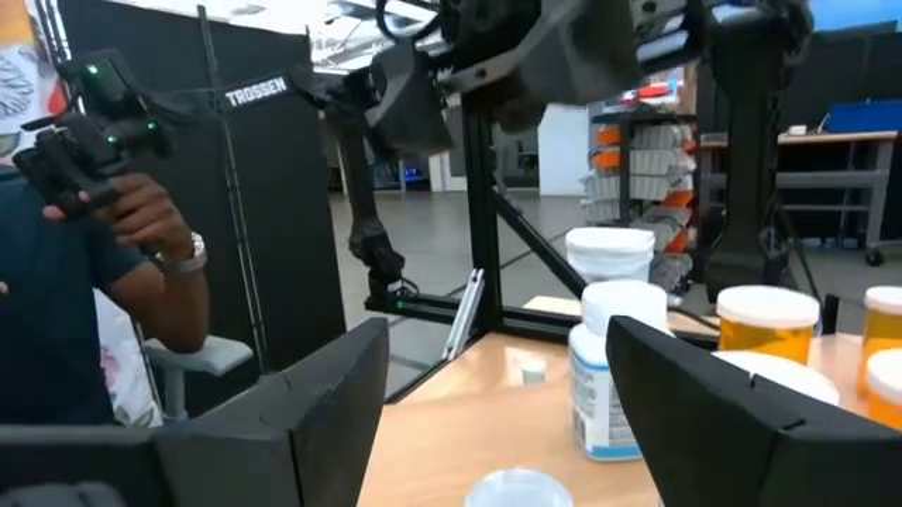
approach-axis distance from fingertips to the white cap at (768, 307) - 11.3 centimetres.
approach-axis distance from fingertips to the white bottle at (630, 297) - 9.7 centimetres.
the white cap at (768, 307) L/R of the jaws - Right.
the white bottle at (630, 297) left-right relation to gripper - Right.
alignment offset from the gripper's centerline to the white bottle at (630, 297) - 7.3 centimetres to the right, 3.7 centimetres down.
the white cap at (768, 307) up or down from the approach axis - Down.
